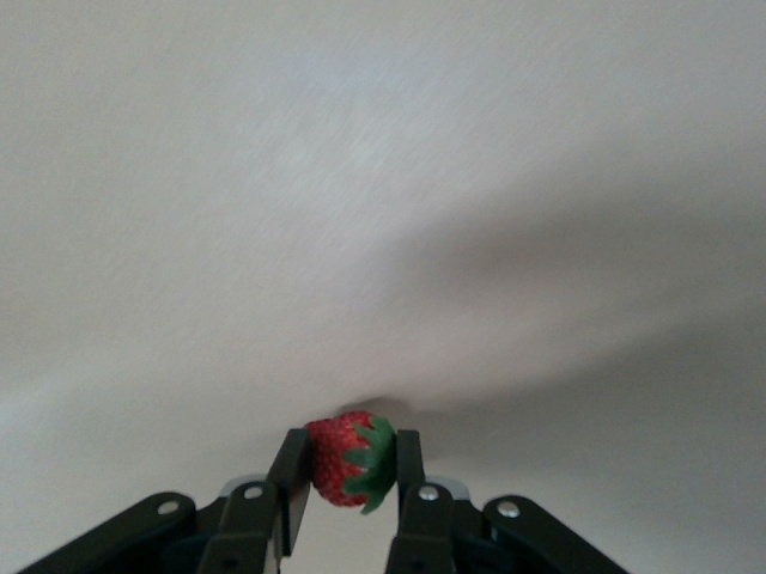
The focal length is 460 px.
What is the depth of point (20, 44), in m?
0.19
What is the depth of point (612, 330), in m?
0.16
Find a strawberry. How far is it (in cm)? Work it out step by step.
Position in the image: (352, 443)
Edge pixels: (347, 413), (359, 504)
Span in the image = sqrt((359 - 347)^2 + (504 - 413)^2) = 92 px
Physical span: about 2.8 cm
Distance from the camera = focal length * physical span / span in the image = 460 * 2.8 / 92 = 14.0 cm
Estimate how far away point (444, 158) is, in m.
0.16
